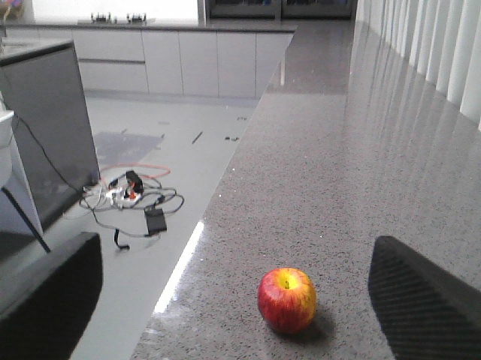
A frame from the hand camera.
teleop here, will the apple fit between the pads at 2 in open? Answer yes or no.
No
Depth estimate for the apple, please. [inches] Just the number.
16.9
